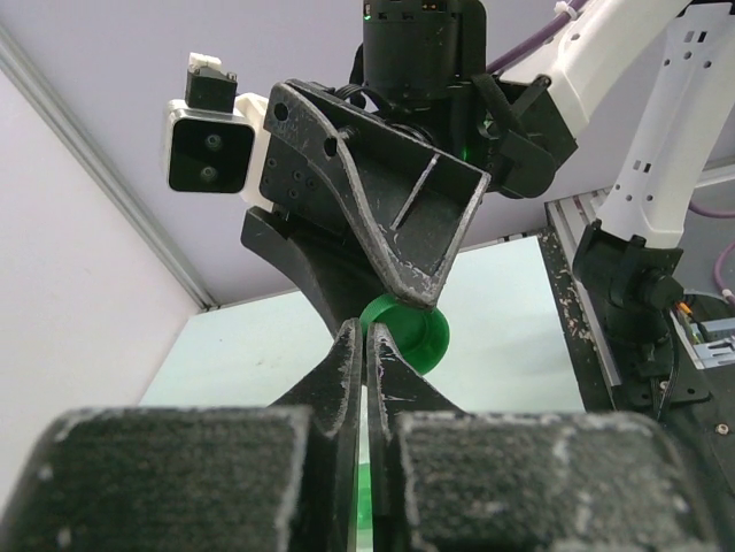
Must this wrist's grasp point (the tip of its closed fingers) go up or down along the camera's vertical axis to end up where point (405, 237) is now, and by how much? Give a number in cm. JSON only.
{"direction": "up", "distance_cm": 3.3}

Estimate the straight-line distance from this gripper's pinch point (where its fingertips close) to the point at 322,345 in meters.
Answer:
0.574

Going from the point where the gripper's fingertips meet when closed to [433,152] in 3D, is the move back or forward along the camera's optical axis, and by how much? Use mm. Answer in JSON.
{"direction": "forward", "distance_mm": 41}

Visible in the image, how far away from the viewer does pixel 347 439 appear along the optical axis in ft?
0.166

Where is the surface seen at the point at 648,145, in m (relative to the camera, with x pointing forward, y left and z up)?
(0.393, -0.245, 0.118)

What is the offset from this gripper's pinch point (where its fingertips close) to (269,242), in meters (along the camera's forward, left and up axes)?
(0.078, 0.050, 0.037)

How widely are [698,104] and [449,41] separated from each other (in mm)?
249

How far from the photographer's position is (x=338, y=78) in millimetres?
680

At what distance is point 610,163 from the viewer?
28.10 inches

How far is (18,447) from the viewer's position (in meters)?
0.598

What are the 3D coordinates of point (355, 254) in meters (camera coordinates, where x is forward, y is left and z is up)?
(0.217, 0.008, 0.012)

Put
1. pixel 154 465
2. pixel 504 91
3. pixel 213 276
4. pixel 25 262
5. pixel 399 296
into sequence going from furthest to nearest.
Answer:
pixel 213 276 → pixel 25 262 → pixel 504 91 → pixel 399 296 → pixel 154 465

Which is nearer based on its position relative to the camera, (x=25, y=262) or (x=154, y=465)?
(x=154, y=465)

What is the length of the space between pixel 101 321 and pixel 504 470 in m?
0.862

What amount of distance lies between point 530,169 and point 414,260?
17.6cm

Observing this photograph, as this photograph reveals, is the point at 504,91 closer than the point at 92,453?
No

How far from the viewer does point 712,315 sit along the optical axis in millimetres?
494

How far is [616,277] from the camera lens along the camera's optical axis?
16.86 inches

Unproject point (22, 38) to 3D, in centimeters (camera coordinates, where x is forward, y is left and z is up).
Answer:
(70.2, 55.0, 37.9)

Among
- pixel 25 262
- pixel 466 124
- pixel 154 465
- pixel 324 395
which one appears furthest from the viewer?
pixel 25 262

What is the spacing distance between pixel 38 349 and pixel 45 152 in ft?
1.064

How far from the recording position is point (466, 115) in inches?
10.76

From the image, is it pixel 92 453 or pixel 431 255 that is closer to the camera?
pixel 92 453

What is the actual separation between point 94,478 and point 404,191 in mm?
163

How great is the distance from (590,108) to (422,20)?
0.141m

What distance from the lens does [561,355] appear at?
53.2cm

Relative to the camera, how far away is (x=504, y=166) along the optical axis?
28.6 centimetres
